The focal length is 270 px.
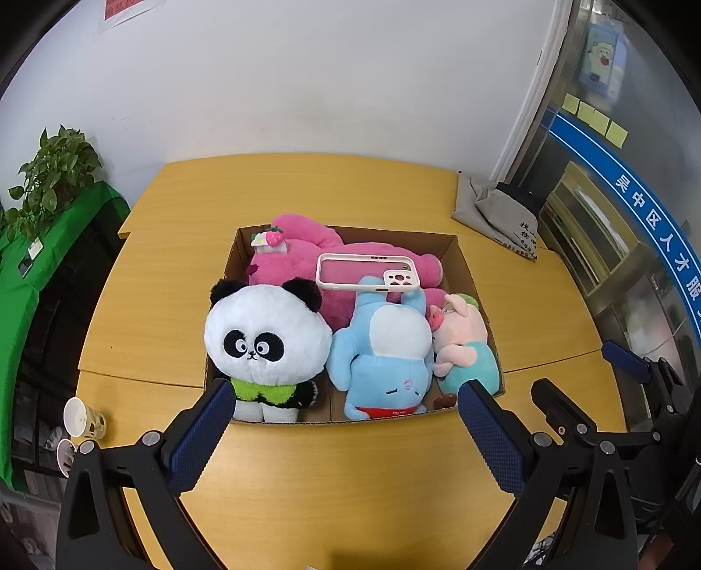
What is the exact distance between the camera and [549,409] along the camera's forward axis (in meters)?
0.113

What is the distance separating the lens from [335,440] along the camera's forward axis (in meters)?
0.368

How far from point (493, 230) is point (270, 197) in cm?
64.8

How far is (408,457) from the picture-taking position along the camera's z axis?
363mm

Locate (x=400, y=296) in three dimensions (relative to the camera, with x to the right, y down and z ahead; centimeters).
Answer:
(8.3, -0.8, 41.4)

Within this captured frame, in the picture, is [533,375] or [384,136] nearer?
[533,375]

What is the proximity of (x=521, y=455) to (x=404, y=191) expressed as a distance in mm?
812

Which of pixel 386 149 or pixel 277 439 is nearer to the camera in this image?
pixel 277 439

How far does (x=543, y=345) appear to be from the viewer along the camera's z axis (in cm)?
51.6

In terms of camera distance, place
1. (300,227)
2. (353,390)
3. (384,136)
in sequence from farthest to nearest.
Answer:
(384,136)
(300,227)
(353,390)

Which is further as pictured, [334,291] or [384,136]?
[384,136]

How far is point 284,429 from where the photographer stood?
36.7cm

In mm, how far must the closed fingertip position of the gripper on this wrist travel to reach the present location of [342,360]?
229

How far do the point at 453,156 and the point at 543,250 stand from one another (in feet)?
1.607

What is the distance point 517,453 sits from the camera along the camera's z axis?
0.213 ft

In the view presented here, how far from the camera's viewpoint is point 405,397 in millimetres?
333

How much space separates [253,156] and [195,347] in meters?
0.700

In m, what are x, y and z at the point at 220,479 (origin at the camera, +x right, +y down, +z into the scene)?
(-0.189, 0.265, 0.304)

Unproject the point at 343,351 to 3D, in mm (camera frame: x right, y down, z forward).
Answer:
(-4, 67, 357)

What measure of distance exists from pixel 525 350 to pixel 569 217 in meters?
0.618

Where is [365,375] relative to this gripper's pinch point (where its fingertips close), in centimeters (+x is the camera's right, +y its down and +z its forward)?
(2.5, 6.3, 21.5)

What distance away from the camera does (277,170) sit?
0.752m

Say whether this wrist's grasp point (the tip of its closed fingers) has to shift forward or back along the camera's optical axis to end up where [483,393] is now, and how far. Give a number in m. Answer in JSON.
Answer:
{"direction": "back", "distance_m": 0.031}

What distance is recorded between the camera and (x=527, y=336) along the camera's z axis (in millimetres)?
525

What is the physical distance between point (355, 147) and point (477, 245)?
0.538m

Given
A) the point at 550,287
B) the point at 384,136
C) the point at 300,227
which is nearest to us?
the point at 300,227

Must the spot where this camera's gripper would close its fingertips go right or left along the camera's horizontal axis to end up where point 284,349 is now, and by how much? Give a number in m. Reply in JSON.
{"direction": "left", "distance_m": 0.072}
